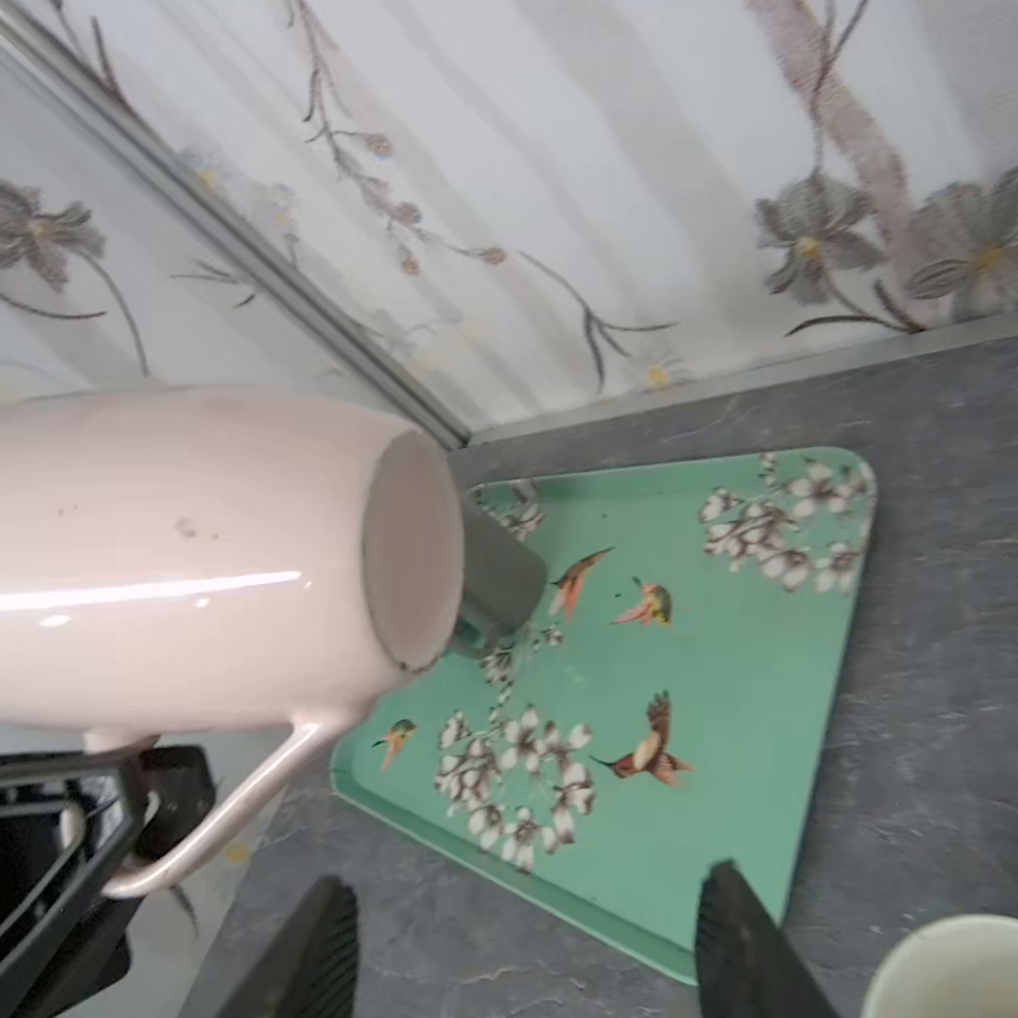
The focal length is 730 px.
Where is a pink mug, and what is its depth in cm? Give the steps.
Pixel: (184, 558)
Edges: (65, 400), (331, 744)
Span in pixels = √((331 − 65)² + (744 − 400)²) = 435 px
True span ≈ 9.2 cm
Depth = focal length × true span / span in pixels = 730 × 9.2 / 435 = 15.4 cm
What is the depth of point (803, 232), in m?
0.518
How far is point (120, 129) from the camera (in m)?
0.684
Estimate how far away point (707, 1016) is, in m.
0.081
